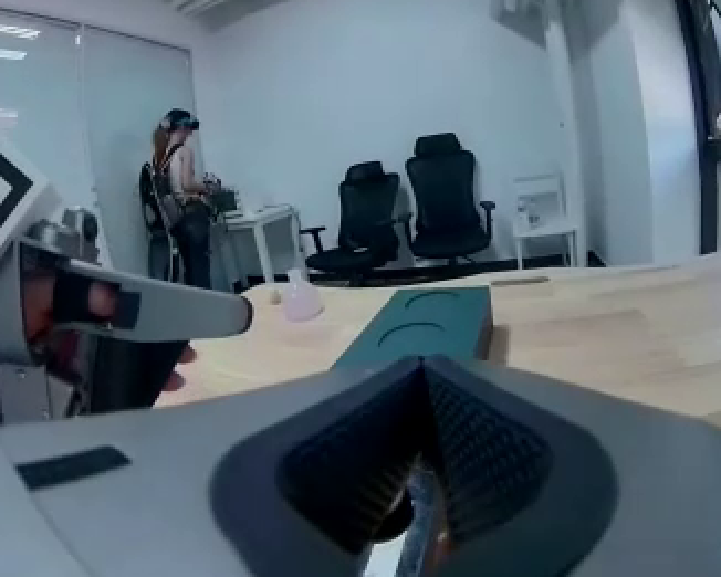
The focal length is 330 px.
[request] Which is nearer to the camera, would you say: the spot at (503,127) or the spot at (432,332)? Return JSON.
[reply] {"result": "spot at (432,332)"}
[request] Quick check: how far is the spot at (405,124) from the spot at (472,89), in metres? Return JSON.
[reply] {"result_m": 0.59}
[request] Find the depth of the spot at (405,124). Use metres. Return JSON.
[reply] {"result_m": 2.36}
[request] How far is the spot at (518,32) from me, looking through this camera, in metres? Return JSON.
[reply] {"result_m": 1.78}
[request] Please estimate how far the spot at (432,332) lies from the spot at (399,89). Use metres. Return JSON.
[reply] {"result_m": 2.44}
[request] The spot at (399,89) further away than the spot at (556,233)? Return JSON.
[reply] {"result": true}
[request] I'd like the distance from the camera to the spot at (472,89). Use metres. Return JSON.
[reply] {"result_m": 2.08}
